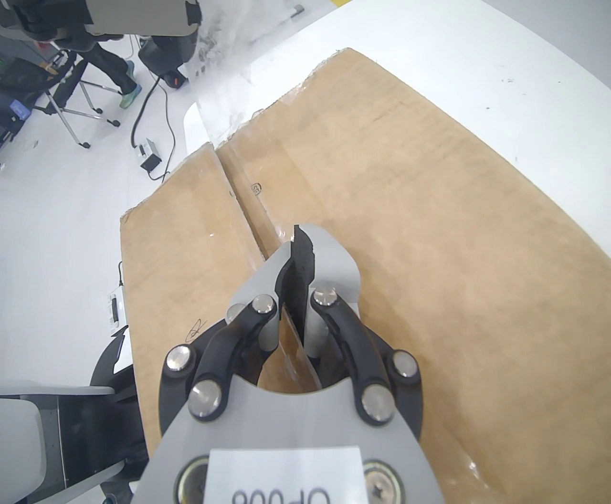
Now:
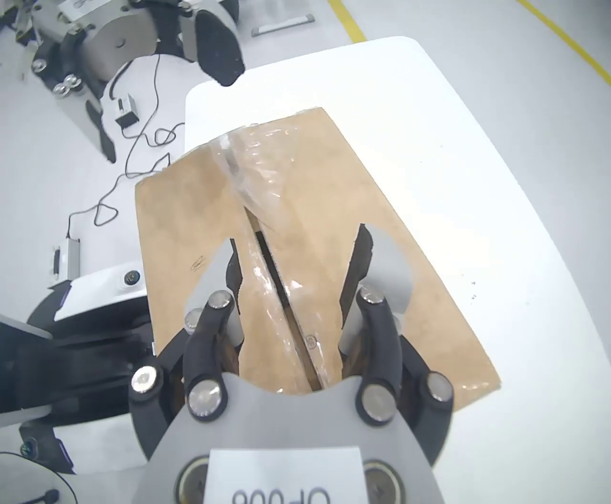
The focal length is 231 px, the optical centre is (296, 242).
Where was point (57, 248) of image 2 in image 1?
[113, 296]
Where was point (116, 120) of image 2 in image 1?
[141, 165]
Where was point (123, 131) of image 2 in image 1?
[150, 174]
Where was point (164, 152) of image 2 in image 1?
hidden
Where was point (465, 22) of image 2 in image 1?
out of view
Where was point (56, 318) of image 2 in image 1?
[115, 370]
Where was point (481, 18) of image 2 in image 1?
out of view
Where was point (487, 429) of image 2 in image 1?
out of view
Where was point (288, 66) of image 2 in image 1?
[281, 50]
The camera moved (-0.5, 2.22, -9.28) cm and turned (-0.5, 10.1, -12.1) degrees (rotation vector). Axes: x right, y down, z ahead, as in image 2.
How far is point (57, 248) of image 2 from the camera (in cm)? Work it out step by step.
In image 1: (113, 296)
Lens distortion: too large to triangulate
Estimated depth ~ 109.6 cm
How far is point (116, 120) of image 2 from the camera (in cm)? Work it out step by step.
In image 1: (141, 165)
Lens distortion: too large to triangulate
Estimated depth ~ 142.3 cm
